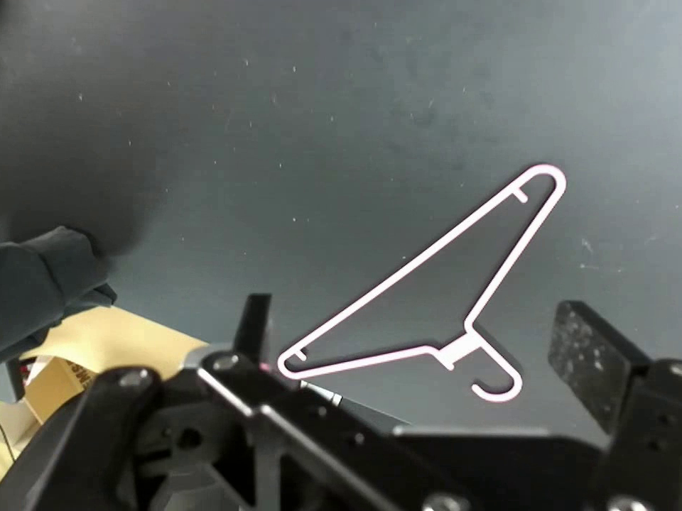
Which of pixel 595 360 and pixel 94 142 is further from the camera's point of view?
pixel 94 142

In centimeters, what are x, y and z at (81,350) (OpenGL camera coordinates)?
(-53.9, -19.8, -105.7)

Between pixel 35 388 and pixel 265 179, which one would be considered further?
pixel 35 388

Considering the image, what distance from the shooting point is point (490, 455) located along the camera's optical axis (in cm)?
9.2

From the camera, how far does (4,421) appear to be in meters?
1.730

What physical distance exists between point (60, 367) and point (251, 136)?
131.1cm

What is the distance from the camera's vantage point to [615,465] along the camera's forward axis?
0.079 metres

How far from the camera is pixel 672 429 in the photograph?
0.092 metres

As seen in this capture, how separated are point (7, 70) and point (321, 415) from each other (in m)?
0.603

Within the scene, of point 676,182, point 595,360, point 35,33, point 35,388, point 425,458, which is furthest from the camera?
point 35,388

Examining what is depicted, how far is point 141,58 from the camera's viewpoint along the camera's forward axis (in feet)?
1.639

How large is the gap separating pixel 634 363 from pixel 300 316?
0.493 meters

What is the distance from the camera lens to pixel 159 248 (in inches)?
23.61

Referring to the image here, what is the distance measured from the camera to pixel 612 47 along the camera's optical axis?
423 millimetres

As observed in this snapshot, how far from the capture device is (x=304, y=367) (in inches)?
25.19

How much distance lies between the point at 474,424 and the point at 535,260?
0.743 ft

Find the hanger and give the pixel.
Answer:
(459,348)

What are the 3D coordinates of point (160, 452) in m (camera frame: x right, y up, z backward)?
(-0.039, -0.042, -0.110)
